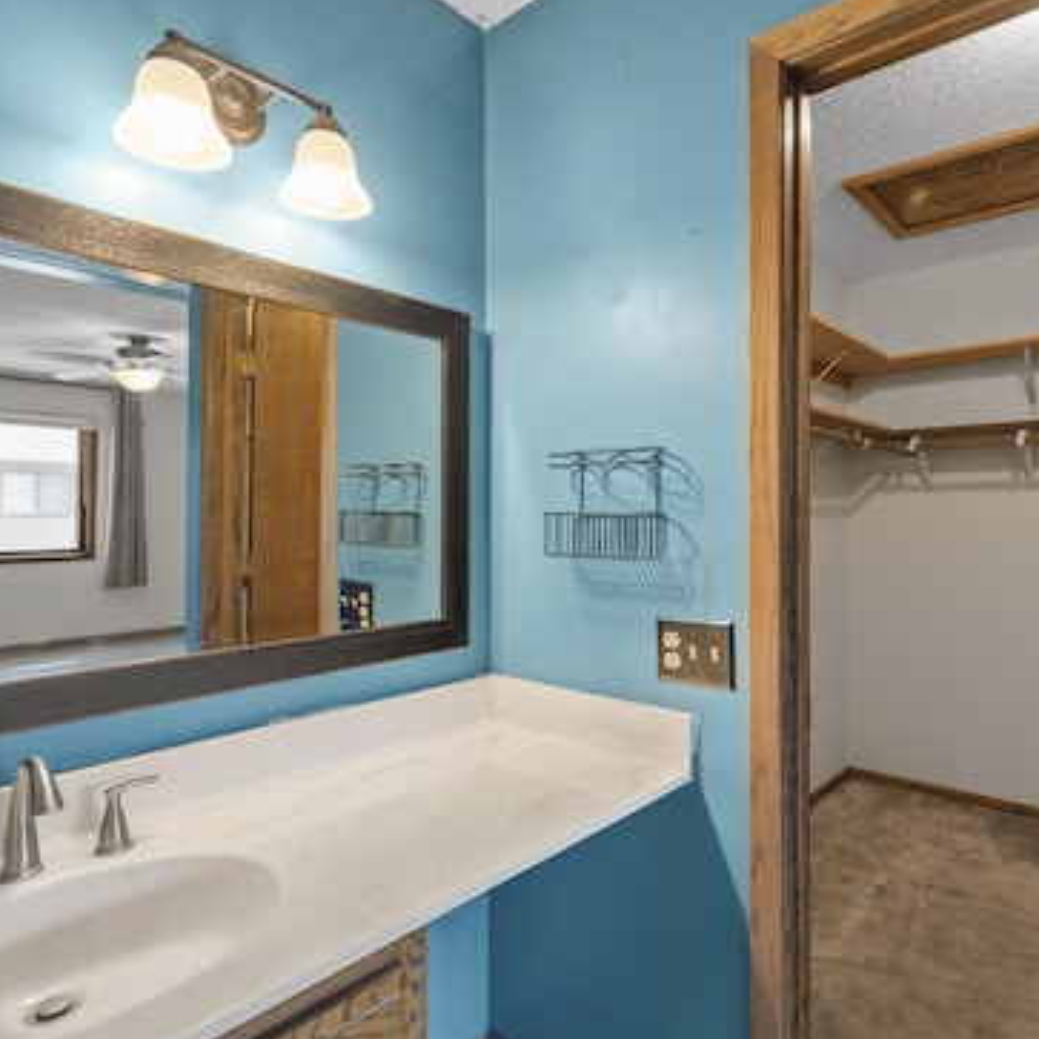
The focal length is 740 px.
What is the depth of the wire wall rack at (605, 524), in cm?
158.5
